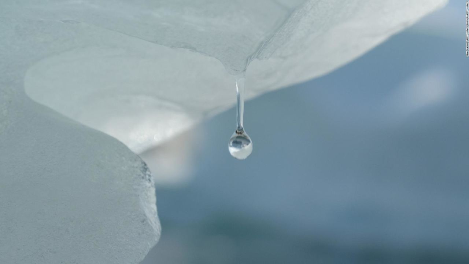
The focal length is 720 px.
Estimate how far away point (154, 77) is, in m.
0.179
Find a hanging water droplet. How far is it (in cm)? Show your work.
Position in the image: (239, 135)
Opposite edges: (240, 159), (243, 73)
Size in the image = sqrt((243 - 240)^2 + (159 - 73)^2) = 86 px
True size ≈ 1.9 cm
Depth = focal length * true size / size in the image = 720 * 1.9 / 86 = 15.9 cm
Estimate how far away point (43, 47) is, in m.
0.156
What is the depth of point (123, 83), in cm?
17.8
